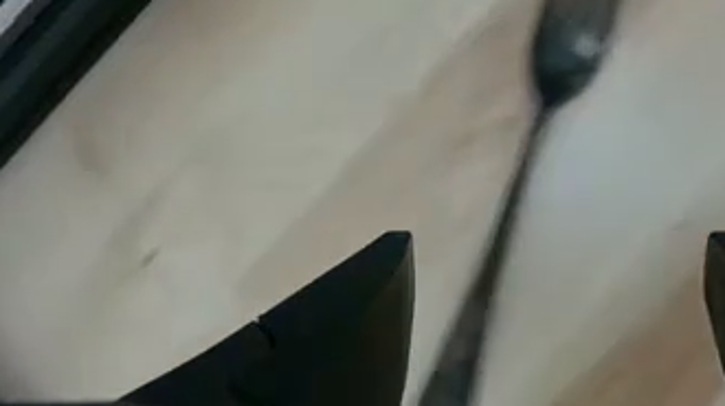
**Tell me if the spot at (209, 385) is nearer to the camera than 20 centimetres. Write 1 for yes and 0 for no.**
1

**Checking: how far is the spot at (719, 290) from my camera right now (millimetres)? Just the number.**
94

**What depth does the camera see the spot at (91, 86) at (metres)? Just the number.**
0.272

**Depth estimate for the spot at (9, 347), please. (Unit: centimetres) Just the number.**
27.7

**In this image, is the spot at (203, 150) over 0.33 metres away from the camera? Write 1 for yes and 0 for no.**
0

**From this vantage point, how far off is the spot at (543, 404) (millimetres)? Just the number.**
211

